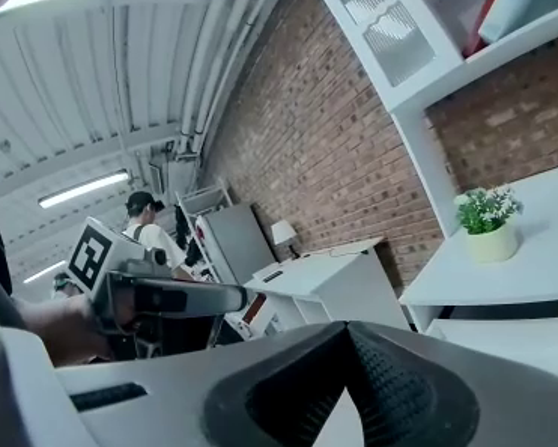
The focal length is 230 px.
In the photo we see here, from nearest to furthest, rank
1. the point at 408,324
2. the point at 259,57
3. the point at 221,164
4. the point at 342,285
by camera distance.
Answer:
the point at 342,285 < the point at 408,324 < the point at 259,57 < the point at 221,164

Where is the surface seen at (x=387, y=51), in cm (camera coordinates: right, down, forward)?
(32.3, -58.2, 58.2)

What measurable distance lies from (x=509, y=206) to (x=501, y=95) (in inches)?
21.85

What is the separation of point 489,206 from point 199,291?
0.596 metres

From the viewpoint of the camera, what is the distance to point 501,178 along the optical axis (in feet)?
2.002

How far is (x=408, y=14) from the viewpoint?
1.529 ft

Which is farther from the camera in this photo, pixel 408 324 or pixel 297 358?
pixel 408 324

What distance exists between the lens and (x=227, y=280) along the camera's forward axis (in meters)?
2.576

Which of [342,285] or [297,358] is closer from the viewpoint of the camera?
[297,358]

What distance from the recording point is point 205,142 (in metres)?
3.350

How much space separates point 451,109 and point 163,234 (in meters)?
1.622

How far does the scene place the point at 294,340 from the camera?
0.090 m

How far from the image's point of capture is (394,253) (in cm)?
124.3

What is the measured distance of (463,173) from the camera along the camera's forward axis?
0.746m

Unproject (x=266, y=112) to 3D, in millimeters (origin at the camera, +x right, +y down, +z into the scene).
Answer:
(-134, -919, 1823)

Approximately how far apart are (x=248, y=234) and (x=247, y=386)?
2.538 meters

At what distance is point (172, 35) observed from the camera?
163.0 centimetres

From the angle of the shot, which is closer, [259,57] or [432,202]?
[432,202]

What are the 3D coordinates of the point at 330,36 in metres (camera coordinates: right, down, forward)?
(0.224, -1.074, 1.059)

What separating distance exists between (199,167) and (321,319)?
3.371m

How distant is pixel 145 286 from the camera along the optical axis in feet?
0.682

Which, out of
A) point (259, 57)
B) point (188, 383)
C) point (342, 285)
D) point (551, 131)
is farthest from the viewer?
point (259, 57)

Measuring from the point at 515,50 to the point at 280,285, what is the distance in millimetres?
1577
